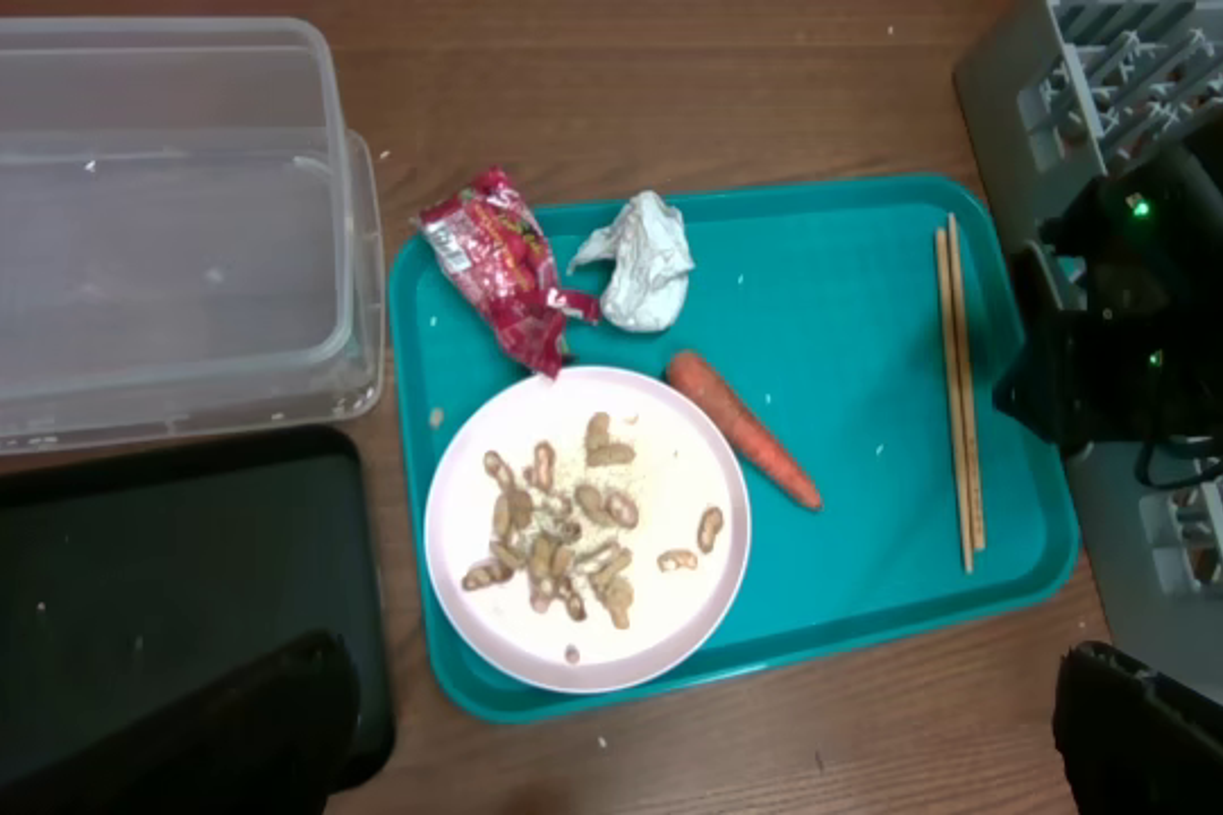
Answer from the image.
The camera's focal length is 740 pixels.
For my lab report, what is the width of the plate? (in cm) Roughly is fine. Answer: roughly 19 cm
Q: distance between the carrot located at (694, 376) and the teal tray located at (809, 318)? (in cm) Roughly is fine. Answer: My estimate is 10 cm.
